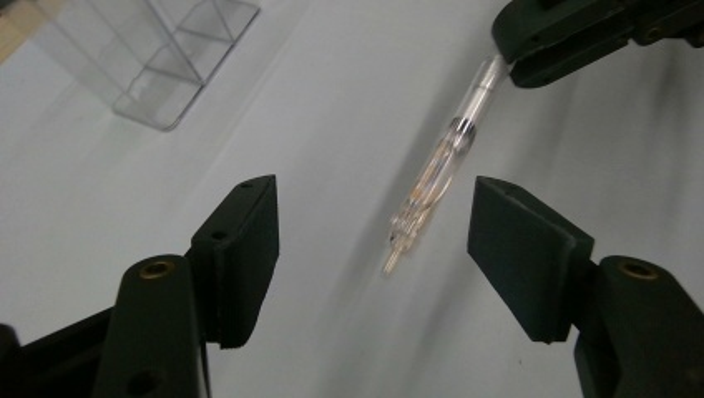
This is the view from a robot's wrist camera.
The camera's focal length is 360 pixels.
Question: Work out how far the spot at pixel (268, 320) is from the spot at pixel (645, 239).
A. 289 millimetres
B. 196 millimetres
Answer: B.

Question: The spot at pixel (22, 68) further away than the spot at pixel (379, 123)?
A. Yes
B. No
Answer: A.

Question: Quick check: how far is the spot at pixel (379, 123) from the spot at pixel (460, 261)?
A. 98 millimetres
B. 193 millimetres
C. 382 millimetres
Answer: A.

